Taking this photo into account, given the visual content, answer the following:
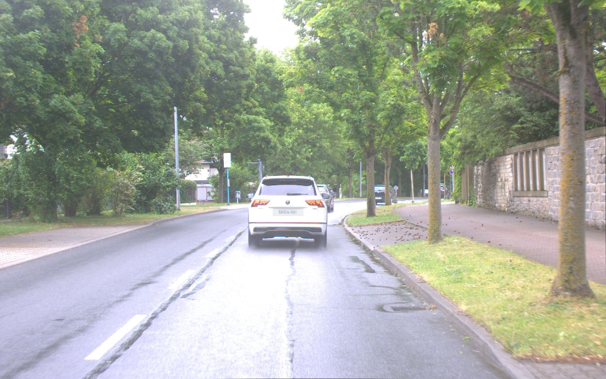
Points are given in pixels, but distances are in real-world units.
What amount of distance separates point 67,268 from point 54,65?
9710mm

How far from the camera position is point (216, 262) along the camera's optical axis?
65.3 ft

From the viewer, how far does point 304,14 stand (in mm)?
41340

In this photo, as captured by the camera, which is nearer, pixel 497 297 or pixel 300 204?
pixel 497 297

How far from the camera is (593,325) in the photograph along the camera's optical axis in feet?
32.2

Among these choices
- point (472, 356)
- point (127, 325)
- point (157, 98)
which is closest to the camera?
point (472, 356)

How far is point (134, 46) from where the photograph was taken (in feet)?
121

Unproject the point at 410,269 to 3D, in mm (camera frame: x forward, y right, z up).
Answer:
(18047, 1822, -1397)

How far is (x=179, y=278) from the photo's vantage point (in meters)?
16.3

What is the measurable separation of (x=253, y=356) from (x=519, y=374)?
2.37m

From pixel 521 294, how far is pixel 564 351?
13.5ft

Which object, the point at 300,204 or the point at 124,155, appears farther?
the point at 124,155

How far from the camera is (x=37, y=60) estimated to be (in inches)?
992

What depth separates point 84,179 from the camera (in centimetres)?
3546

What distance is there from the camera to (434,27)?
19252 millimetres

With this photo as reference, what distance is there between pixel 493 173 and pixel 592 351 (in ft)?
110

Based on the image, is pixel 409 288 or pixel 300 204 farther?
pixel 300 204

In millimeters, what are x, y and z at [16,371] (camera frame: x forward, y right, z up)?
(8551, -2247, -1462)

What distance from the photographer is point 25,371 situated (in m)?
8.56

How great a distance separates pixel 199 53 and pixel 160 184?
9981 millimetres

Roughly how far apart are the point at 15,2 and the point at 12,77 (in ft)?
8.60

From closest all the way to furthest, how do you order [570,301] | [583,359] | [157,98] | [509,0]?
[583,359] → [570,301] → [509,0] → [157,98]

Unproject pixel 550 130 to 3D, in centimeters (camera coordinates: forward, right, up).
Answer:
(3717, 859, 187)
